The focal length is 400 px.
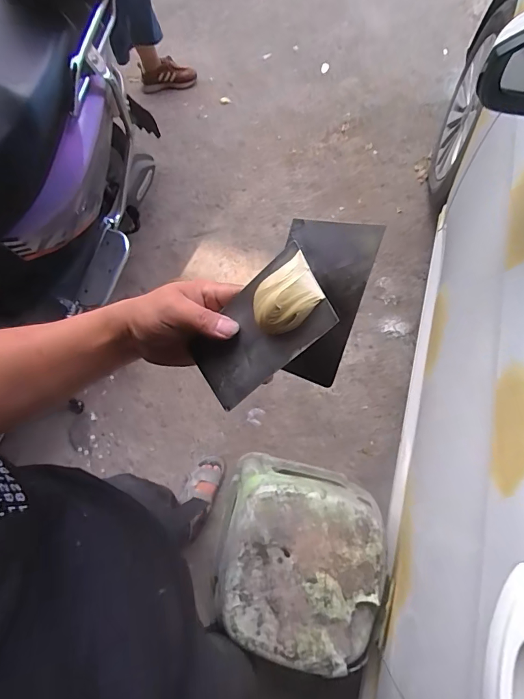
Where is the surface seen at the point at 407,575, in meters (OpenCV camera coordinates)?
(0.277, 0.429, 0.782)

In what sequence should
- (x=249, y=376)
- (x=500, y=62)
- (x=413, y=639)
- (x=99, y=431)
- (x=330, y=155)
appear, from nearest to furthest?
(x=249, y=376)
(x=500, y=62)
(x=413, y=639)
(x=99, y=431)
(x=330, y=155)

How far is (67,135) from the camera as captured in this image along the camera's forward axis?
3.138 ft

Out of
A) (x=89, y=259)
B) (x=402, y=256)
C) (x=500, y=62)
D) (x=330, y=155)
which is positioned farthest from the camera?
(x=330, y=155)

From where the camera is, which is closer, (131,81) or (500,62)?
(500,62)

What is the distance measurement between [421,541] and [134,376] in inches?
40.46

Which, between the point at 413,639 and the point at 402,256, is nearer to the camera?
the point at 413,639

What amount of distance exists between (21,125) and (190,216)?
86.0cm

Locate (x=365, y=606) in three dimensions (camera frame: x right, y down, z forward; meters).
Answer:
(0.196, 0.488, 0.785)

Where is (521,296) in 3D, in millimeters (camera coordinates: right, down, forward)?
(392, -82, 598)

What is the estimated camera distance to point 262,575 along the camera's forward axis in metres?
0.771

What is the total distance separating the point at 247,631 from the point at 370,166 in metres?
1.750

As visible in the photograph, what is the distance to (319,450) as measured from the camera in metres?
1.391

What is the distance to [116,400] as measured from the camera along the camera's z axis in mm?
1436

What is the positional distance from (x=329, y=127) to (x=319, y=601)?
1938 millimetres

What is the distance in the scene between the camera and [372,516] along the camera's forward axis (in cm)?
81.0

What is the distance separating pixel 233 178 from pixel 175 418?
1116mm

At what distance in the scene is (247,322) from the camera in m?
0.345

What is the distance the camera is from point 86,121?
41.20 inches

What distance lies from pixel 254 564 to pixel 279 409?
69.1 centimetres

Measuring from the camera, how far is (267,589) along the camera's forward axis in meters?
0.770

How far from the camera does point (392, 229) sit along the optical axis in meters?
1.683

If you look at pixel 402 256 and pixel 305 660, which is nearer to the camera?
pixel 305 660
